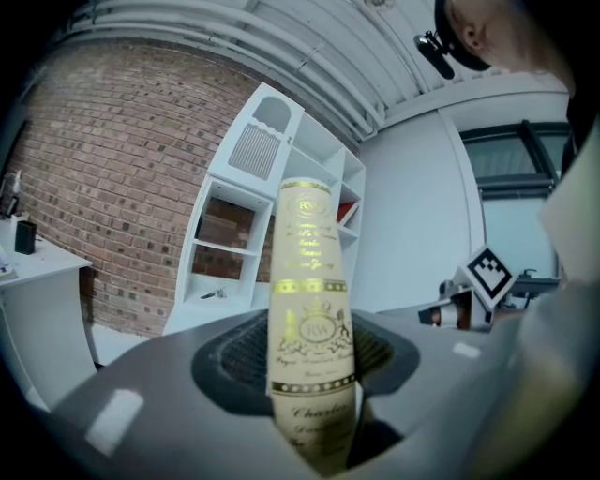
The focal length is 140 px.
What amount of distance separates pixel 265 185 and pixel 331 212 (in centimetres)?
54.2

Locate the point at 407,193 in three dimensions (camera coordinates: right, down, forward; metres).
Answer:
(0.940, -0.409, 1.069)

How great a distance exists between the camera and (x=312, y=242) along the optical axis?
10.0 centimetres

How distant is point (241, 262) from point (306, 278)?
83.0 cm

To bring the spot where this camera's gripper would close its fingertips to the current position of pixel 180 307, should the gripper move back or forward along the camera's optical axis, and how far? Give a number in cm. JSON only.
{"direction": "forward", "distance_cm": 27.2}

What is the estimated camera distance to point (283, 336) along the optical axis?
0.248ft

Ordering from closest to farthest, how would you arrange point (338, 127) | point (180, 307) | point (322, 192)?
point (322, 192)
point (180, 307)
point (338, 127)

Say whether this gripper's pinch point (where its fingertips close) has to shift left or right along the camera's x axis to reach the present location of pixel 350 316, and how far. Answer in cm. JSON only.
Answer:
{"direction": "right", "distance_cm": 2.5}

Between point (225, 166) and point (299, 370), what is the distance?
24.73 inches

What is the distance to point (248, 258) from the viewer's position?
26.13 inches

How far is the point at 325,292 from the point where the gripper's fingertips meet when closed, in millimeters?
33

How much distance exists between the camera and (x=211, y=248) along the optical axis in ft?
2.358

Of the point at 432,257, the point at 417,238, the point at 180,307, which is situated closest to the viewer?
the point at 180,307

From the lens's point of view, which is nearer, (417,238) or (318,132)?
(318,132)

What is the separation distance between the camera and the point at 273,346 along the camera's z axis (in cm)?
7.6

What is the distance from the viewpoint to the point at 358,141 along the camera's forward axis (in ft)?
5.358

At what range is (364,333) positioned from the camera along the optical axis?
0.249 ft

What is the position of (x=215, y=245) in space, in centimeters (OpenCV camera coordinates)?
(-32.5, 2.3, 47.8)

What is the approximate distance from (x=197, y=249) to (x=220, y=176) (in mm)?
447

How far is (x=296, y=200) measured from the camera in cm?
11.4

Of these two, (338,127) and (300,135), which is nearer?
(300,135)

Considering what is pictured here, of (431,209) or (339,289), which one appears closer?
(339,289)

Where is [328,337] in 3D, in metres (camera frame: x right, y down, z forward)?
(0.015, 0.058, 0.073)

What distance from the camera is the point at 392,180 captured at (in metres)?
1.205

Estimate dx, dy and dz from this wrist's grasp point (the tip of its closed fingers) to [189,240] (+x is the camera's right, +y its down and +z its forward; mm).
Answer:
(-411, -48, 318)

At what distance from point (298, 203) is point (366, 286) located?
4.219 feet

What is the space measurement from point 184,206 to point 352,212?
1097 millimetres
